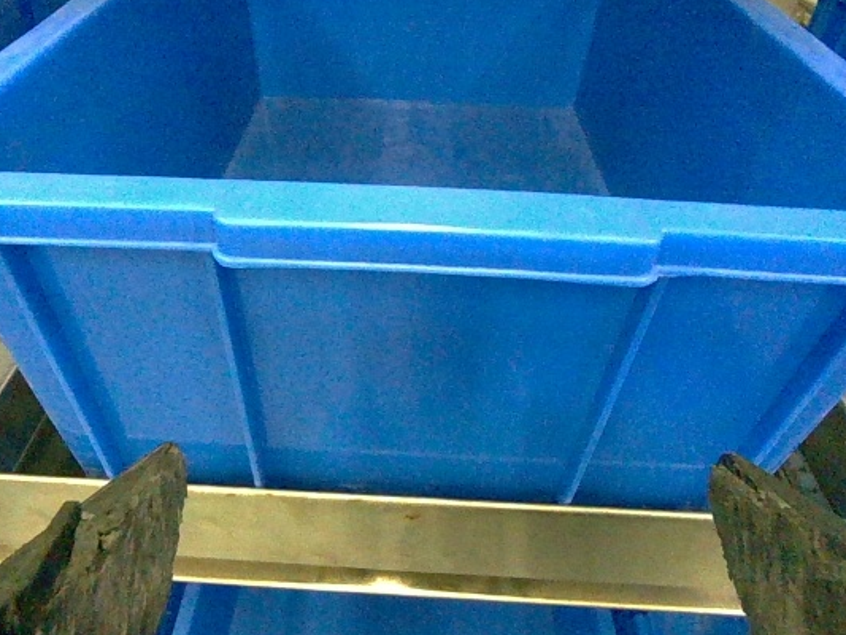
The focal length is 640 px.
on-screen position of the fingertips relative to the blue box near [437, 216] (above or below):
below
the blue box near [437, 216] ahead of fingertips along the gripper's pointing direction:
0.079m
